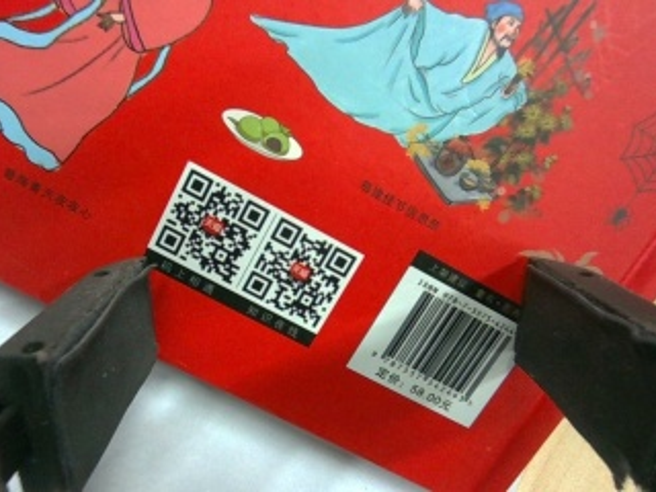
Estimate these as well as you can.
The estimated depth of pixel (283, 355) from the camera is 0.09 m.
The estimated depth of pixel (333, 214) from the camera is 0.09 m.
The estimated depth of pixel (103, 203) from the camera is 0.08 m.
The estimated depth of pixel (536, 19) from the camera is 0.08 m.
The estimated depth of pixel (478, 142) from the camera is 0.09 m.
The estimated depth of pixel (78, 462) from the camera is 0.06 m.
